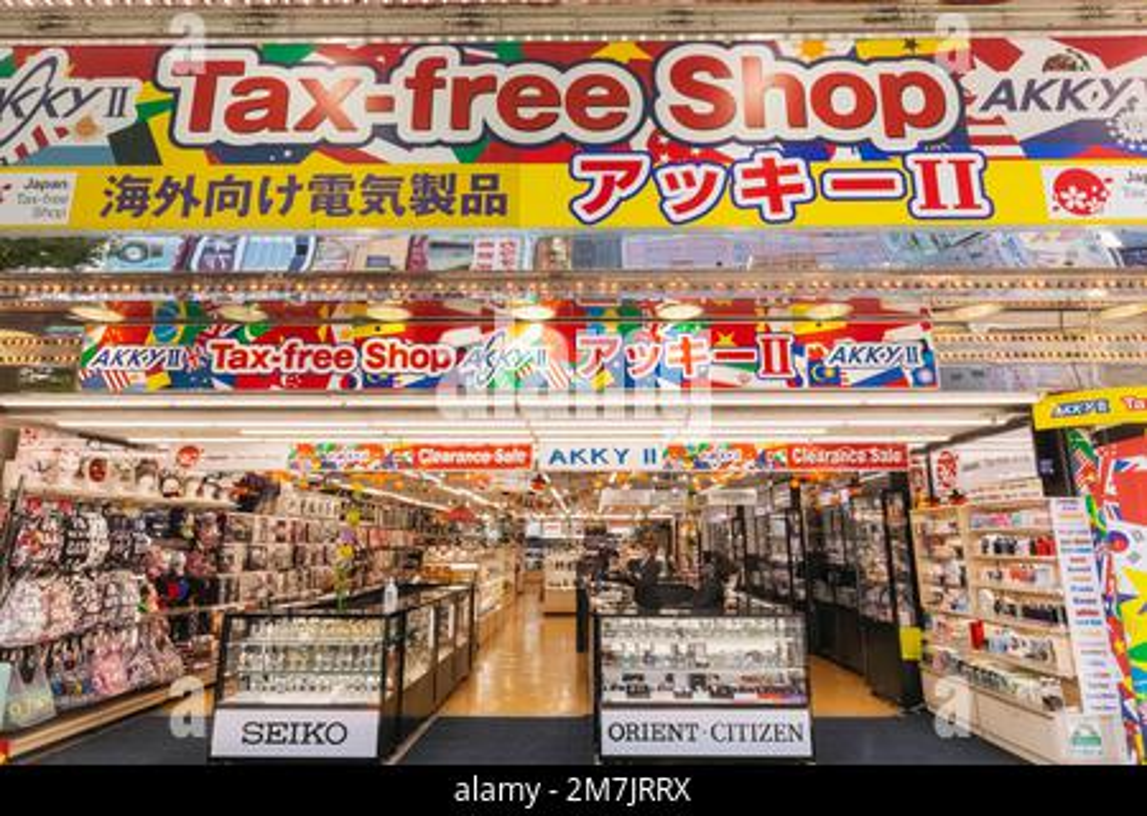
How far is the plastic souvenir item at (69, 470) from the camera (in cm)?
655.1
